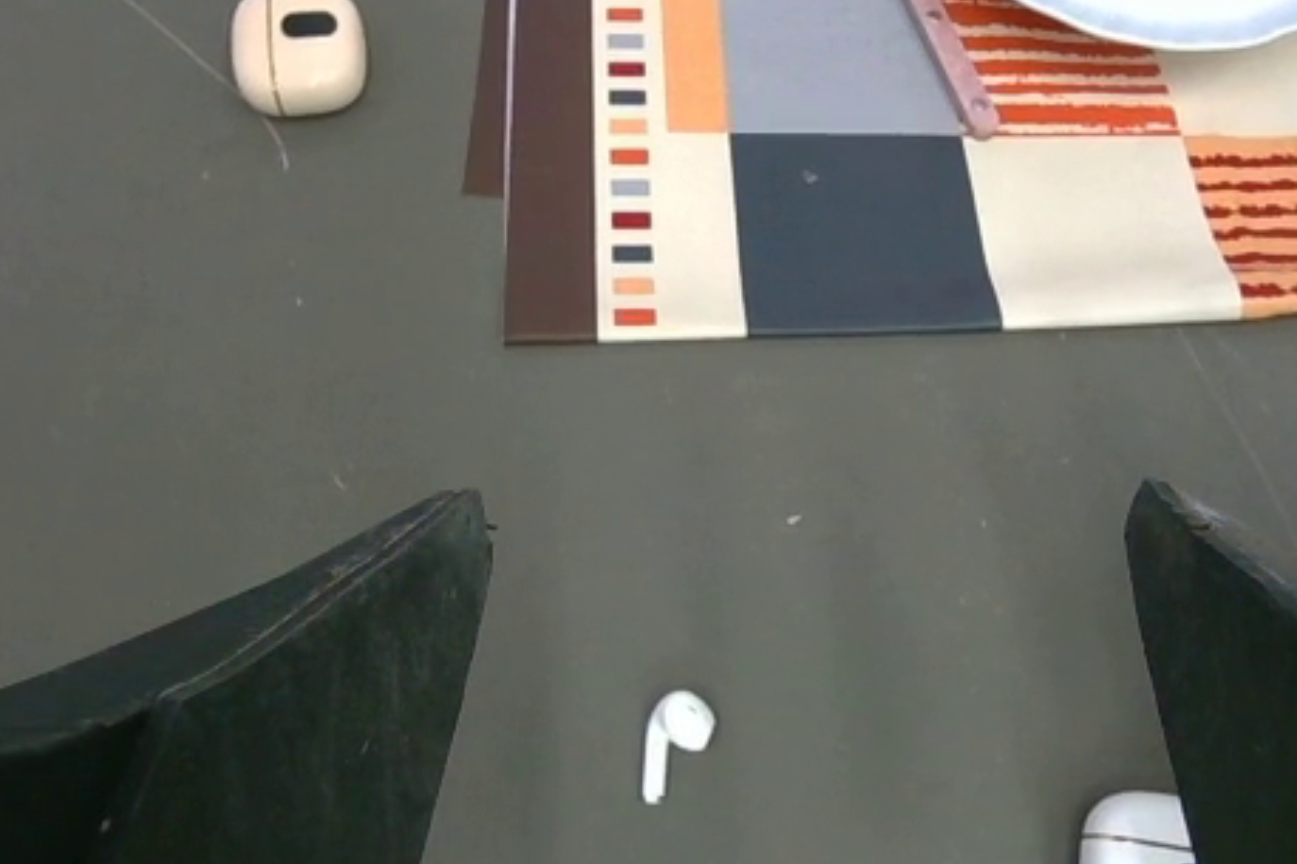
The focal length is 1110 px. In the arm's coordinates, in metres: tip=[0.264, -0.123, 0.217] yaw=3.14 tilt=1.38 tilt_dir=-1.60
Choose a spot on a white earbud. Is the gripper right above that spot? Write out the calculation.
White earbud: at (683, 723)
Going straight down, the gripper lands at: (712, 766)
Gap right in the image: about -0.009 m
Gap up in the image: about 0.010 m
Image right, in the arm's axes = (cos(yaw), sin(yaw)) = (cos(3.14), sin(3.14)) = (-1.000, 0.002)
Image up, in the arm's axes = (-sin(yaw), cos(yaw)) = (-0.002, -1.000)
Move = gap right * image right + gap up * image up = -0.009 * (-1.000, 0.002) + 0.010 * (-0.002, -1.000) = (0.009, -0.010) m
Goal = tip + move = (0.264, -0.123) + (0.009, -0.010) = (0.273, -0.133) m
Distance to move = sqrt(0.009^2 + (-0.010)^2) = 0.013 m
Lined up (within 0.02 m)? 0.013 < 0.02, so yes
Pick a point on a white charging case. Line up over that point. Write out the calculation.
White charging case: at (293, 32)
Going straight down, the gripper lands at: (712, 766)
Gap right in the image: about -0.162 m
Gap up in the image: about 0.241 m
Image right, in the arm's axes = (cos(yaw), sin(yaw)) = (cos(3.14), sin(3.14)) = (-1.000, 0.002)
Image up, in the arm's axes = (-sin(yaw), cos(yaw)) = (-0.002, -1.000)
Move = gap right * image right + gap up * image up = -0.162 * (-1.000, 0.002) + 0.241 * (-0.002, -1.000) = (0.162, -0.241) m
Goal = tip + move = (0.264, -0.123) + (0.162, -0.241) = (0.426, -0.364) m
Distance to move = sqrt(0.162^2 + (-0.241)^2) = 0.290 m
Lined up before the move (within 0.02 m)? 0.290 >= 0.02, so no
